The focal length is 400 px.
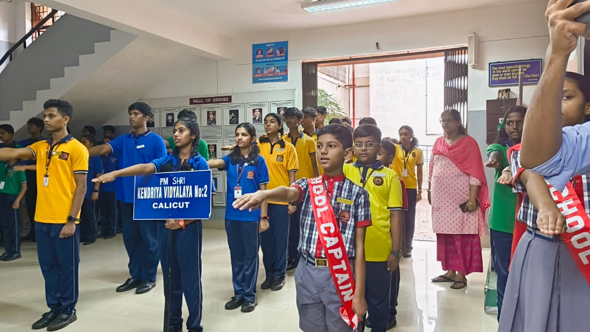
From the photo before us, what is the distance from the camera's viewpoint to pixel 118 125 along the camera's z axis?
7.36 metres

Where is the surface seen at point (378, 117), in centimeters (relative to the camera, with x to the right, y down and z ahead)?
(303, -178, 1474)

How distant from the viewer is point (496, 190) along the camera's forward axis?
9.39ft

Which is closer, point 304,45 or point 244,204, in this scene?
point 244,204

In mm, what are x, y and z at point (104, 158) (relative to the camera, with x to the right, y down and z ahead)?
(-3053, -114, 6409)

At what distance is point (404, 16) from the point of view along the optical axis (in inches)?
225

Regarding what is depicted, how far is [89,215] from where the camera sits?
585cm

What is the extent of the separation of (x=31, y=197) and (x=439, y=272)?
18.7 ft

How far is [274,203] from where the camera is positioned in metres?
3.76

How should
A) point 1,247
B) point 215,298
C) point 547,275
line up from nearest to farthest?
1. point 547,275
2. point 215,298
3. point 1,247

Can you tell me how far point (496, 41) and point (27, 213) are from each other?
7.35 metres

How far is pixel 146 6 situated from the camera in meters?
5.06

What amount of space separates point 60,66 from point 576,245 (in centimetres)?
726

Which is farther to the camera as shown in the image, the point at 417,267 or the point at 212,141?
the point at 212,141

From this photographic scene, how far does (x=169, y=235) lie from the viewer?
2536 mm

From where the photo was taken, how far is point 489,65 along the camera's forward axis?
5377 mm

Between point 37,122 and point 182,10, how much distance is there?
2.45 metres

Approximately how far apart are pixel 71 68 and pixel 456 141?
5.64 meters

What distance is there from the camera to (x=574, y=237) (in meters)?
1.38

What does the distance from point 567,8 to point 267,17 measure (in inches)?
209

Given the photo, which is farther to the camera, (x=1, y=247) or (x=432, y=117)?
(x=432, y=117)

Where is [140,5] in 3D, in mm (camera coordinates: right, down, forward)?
(-1936, -2010, 4989)

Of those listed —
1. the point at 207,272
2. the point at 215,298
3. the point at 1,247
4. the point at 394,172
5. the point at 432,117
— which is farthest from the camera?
the point at 432,117
